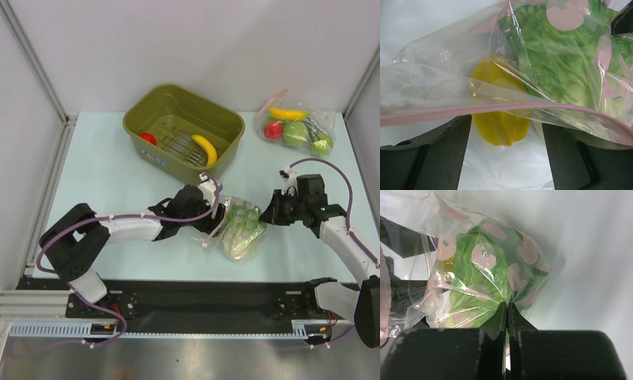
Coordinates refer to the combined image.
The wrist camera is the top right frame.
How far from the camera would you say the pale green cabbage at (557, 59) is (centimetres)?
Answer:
approximately 14.1 centimetres
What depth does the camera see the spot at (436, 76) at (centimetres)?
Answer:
approximately 16.5 centimetres
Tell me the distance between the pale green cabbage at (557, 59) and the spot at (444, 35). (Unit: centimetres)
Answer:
approximately 12.2 centimetres
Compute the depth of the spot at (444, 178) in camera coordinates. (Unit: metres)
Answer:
approximately 0.089 metres
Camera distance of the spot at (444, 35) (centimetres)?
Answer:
approximately 16.9 centimetres
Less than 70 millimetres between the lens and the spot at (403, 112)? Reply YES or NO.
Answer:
NO
